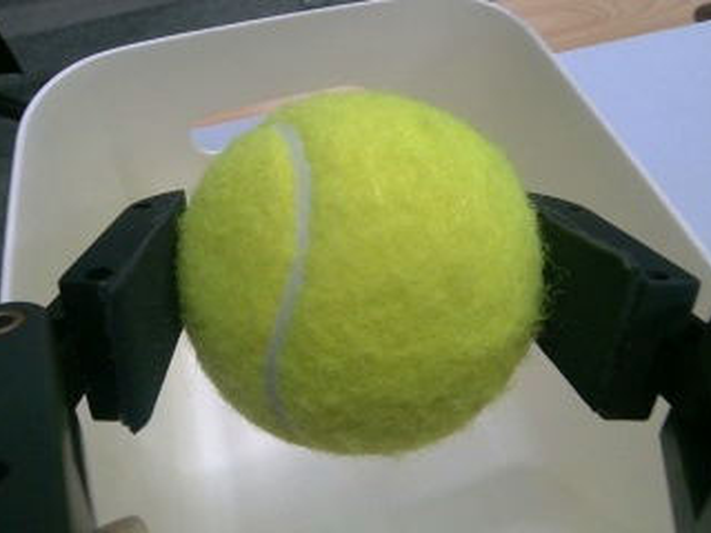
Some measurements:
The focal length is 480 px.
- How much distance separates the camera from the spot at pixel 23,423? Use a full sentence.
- Looking through the camera, the spot at pixel 23,423 is about 5.3 cm away.
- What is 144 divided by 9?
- 144 divided by 9 is 16.
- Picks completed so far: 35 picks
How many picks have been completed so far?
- So far, 35 picks have been completed.
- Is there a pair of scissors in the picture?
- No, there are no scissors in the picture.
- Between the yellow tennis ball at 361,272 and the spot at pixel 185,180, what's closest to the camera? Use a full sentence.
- Between the yellow tennis ball at 361,272 and the spot at pixel 185,180, the one closer to the camera is the yellow tennis ball at 361,272.
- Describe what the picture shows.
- A fuzzy yellow-green tennis ball is held between two black gripper jaws above a white plastic bin.
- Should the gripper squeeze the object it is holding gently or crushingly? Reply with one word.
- Gently
